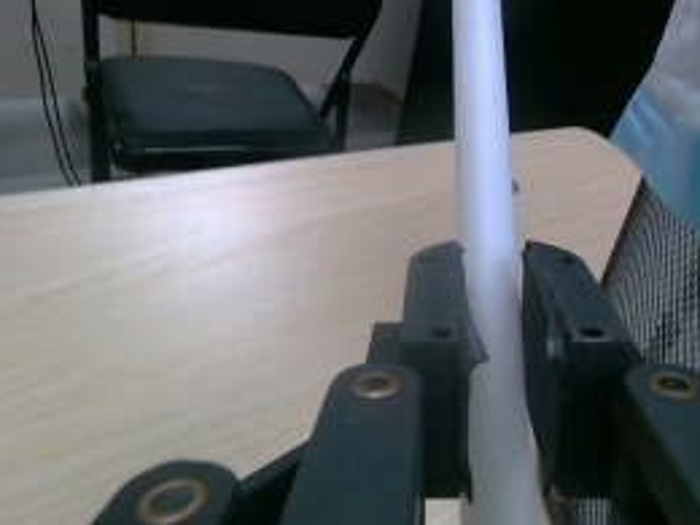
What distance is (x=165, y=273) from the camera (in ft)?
1.270

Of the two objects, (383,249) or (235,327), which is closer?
(235,327)

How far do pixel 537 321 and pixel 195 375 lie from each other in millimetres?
266

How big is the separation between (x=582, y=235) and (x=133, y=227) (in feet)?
1.209

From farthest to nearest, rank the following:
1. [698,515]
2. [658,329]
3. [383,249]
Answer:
1. [383,249]
2. [658,329]
3. [698,515]

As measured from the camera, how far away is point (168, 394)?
0.313 meters

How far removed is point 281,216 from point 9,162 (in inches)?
56.11

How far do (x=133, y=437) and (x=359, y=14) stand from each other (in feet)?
2.899

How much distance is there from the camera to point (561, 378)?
0.075 m

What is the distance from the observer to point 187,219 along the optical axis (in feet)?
1.436

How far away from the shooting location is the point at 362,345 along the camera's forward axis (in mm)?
359

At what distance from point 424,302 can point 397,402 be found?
0.81 inches

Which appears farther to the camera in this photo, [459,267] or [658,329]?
[658,329]

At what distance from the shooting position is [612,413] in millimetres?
73

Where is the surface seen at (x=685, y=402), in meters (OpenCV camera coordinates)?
(0.039, 0.016, 0.063)

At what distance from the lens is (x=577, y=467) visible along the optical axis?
0.077 metres

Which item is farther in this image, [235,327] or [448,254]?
[235,327]

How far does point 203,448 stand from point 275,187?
0.251 m

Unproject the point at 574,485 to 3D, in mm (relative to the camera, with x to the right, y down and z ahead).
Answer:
(31, 31, 78)

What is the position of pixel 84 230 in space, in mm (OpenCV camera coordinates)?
(-171, -21, 410)

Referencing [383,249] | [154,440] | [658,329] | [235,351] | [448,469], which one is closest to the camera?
[448,469]

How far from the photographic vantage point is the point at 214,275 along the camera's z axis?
0.392 meters

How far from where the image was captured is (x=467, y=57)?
0.433 ft
